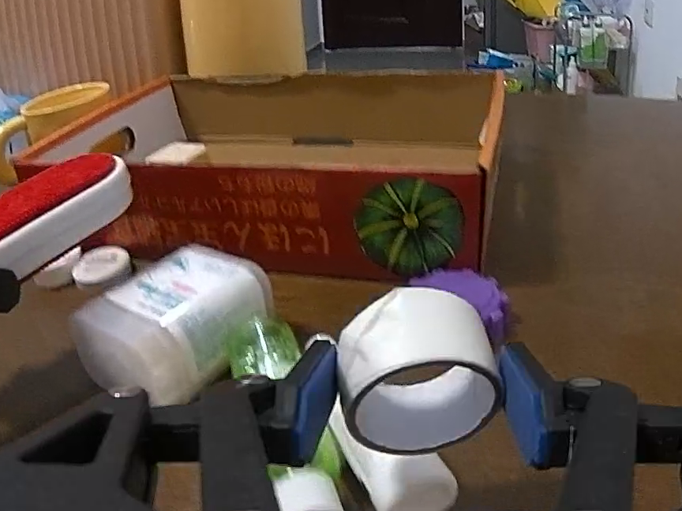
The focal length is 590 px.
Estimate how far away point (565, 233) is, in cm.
38.1
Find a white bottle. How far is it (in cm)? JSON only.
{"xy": [406, 486], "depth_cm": 17.7}
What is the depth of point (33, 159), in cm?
36.1
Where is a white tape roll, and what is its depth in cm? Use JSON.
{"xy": [415, 332], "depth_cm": 13.2}
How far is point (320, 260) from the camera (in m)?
0.331
